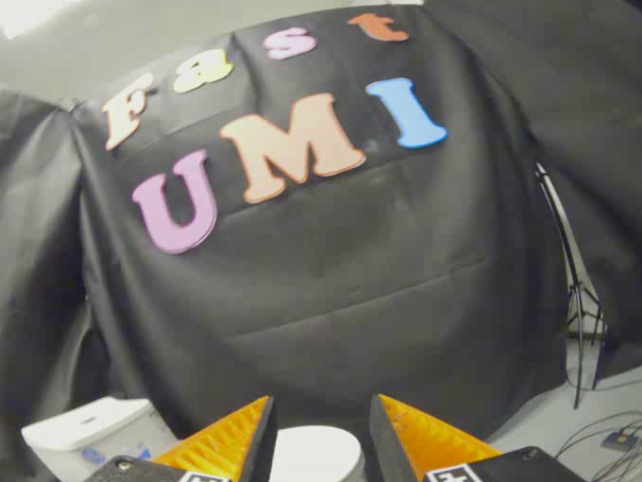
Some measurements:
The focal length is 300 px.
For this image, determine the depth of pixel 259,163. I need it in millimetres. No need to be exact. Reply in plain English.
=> Close to 879 mm.
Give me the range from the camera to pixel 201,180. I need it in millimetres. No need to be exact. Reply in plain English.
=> Approximately 894 mm.
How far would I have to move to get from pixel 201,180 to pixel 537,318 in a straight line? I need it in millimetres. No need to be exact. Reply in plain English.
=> Roughly 1155 mm.
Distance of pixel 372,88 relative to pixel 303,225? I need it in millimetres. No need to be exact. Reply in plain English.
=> Just about 598 mm.
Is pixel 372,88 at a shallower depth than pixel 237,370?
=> No
